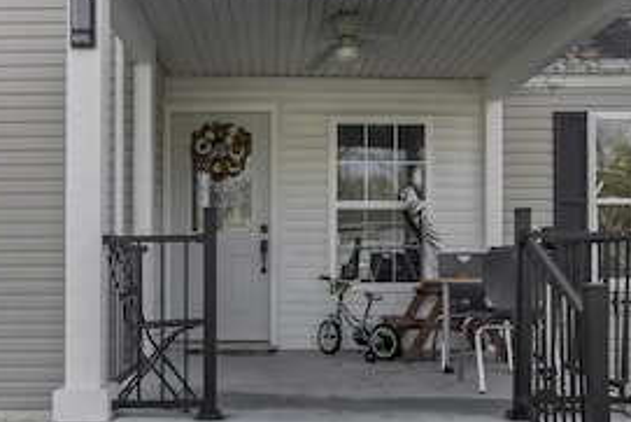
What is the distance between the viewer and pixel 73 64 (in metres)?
3.50

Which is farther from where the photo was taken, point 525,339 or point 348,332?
point 348,332

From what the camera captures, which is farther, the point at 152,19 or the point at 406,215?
the point at 406,215

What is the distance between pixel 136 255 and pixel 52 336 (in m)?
1.62

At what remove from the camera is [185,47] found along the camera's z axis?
567 centimetres

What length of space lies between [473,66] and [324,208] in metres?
1.67

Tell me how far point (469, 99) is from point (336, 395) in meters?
3.34

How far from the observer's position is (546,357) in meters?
3.68

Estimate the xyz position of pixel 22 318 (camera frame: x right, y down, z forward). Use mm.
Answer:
(-2098, 765, 5495)

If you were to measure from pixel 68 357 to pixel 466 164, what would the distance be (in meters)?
4.31

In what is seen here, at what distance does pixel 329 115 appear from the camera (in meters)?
6.78

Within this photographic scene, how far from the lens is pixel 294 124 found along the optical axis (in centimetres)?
675

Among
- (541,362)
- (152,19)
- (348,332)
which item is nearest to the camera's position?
(541,362)

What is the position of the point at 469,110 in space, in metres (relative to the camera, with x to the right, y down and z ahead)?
(1.29, -0.86, 6.92)

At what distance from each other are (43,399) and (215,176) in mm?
2280

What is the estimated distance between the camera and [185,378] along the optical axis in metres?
3.84

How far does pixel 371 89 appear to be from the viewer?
6.82 meters

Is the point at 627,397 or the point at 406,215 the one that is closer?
the point at 627,397

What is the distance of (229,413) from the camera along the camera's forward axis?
3852mm

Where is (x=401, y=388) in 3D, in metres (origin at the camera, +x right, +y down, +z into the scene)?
(0.49, 1.03, 4.75)

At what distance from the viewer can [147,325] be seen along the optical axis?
3.72 metres

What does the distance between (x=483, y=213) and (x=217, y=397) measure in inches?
138

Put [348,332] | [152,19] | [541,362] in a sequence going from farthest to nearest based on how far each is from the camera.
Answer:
[348,332], [152,19], [541,362]
